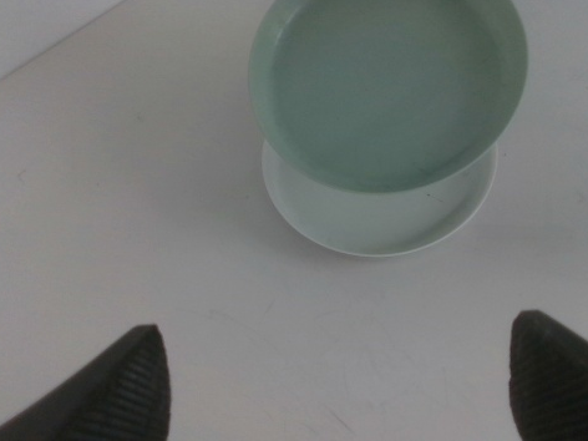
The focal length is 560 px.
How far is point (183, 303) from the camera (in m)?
0.436
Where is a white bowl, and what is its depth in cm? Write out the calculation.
Pixel: (376, 223)
Edges: (271, 200), (482, 202)
Span in pixels = √((482 - 271)² + (202 - 200)²) = 211 px
Real span ≈ 16.5 cm
Distance = focal length · real span / span in pixels = 560 · 16.5 / 211 = 43.8 cm
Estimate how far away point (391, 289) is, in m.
0.423
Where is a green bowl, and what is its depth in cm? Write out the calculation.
Pixel: (388, 85)
Edges: (251, 92), (521, 92)
Span in pixels = 521 - 251 = 270 px
Real span ≈ 18.9 cm
Distance = focal length · real span / span in pixels = 560 · 18.9 / 270 = 39.2 cm
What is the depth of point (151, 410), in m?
0.106
